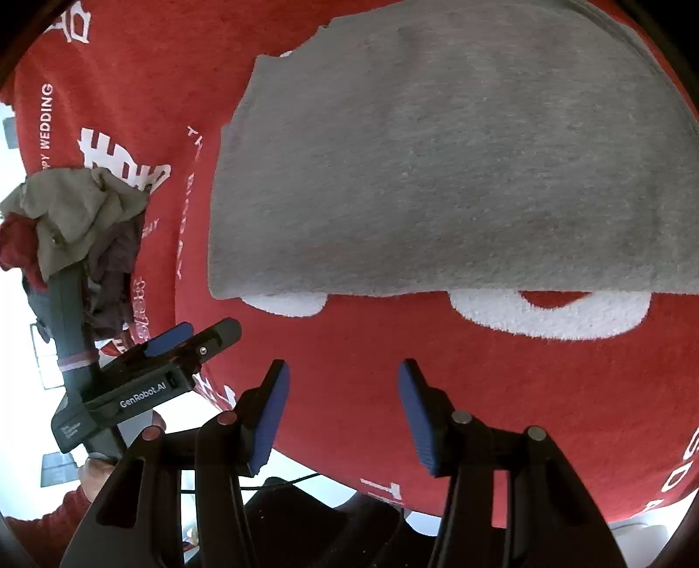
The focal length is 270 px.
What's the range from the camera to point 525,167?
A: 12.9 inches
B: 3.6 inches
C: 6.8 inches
B: 3.6 inches
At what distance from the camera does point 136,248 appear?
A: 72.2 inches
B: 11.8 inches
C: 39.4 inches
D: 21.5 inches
D: 21.5 inches
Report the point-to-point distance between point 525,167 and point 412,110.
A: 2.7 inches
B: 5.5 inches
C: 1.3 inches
A: 2.7 inches
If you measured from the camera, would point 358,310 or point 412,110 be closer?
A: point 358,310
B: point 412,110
B: point 412,110
